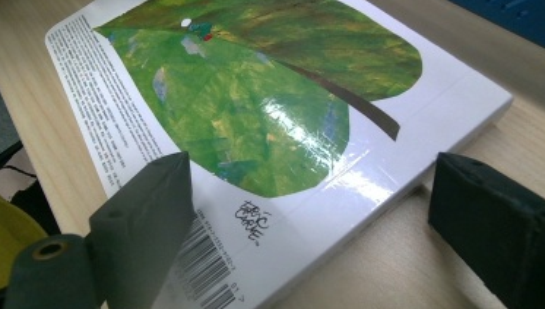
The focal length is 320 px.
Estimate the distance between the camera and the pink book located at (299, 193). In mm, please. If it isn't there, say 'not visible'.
not visible
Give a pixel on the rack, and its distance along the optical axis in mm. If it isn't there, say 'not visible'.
not visible
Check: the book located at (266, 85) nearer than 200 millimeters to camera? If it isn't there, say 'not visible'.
yes
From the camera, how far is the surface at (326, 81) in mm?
105 millimeters
